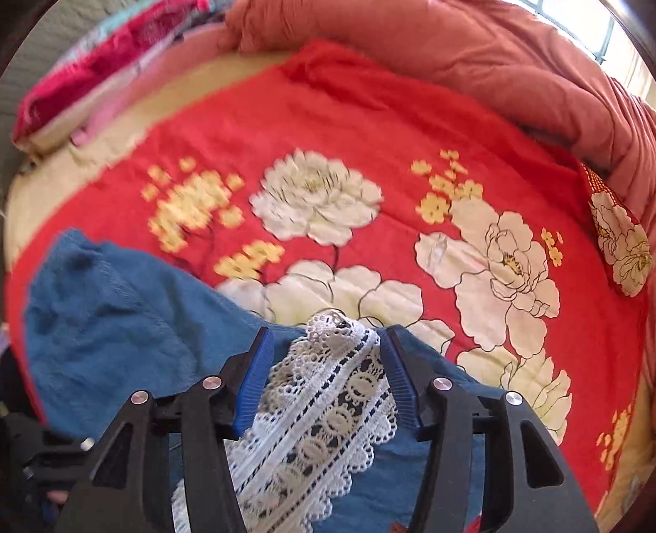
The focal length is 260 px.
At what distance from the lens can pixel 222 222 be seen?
0.202 metres

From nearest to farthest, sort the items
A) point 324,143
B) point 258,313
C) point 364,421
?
1. point 364,421
2. point 258,313
3. point 324,143

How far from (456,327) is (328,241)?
0.383 ft

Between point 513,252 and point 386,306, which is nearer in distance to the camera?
point 386,306

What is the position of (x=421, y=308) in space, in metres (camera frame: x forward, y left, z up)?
(0.172, -0.067, -0.030)

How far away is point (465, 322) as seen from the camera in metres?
0.168

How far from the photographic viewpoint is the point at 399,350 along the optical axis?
3.77 inches

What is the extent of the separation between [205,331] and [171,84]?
63.2 cm

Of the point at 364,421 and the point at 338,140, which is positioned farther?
the point at 338,140

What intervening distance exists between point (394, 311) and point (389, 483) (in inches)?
4.50

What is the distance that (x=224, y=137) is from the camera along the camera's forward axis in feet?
0.809

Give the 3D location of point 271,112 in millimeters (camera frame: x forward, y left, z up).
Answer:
(285, 73, 202)

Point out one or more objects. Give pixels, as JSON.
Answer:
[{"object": "pink-red duvet", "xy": [495, 60]}, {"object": "lace", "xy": [329, 396]}]

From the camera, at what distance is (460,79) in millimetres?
273

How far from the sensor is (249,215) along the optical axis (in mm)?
207

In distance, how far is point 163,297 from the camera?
0.455 feet

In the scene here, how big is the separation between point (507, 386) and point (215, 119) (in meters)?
0.413

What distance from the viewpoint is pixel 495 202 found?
23.2cm
